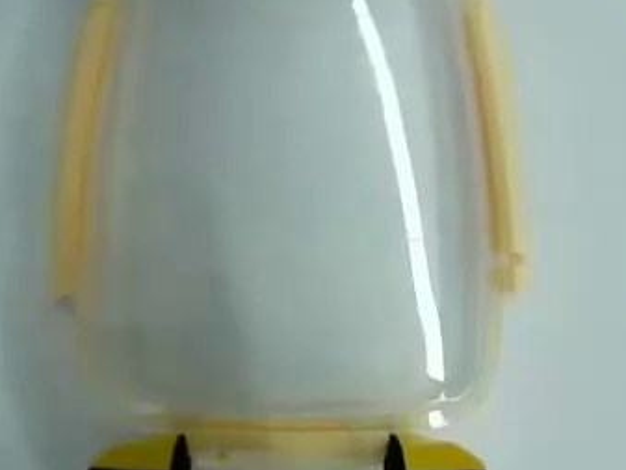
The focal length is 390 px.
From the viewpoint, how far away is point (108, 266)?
4.61 inches

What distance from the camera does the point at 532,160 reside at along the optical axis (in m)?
0.132

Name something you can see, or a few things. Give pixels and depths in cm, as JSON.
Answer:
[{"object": "end latch", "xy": [285, 443], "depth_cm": 11.5}, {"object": "box", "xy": [275, 169], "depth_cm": 12.4}]

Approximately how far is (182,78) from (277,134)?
41mm

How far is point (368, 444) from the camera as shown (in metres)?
0.116

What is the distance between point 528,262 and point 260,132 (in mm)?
105

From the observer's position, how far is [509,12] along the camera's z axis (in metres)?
0.140

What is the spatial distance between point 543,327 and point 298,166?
107mm

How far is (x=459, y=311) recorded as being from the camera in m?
0.124

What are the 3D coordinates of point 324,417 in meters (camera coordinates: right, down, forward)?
(0.004, 0.059, 0.117)

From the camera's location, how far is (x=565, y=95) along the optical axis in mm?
138

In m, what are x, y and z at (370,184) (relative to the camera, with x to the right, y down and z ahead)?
(0.019, -0.016, 0.126)

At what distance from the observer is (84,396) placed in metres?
0.112

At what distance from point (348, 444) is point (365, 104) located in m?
0.115

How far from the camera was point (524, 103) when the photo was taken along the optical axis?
135mm
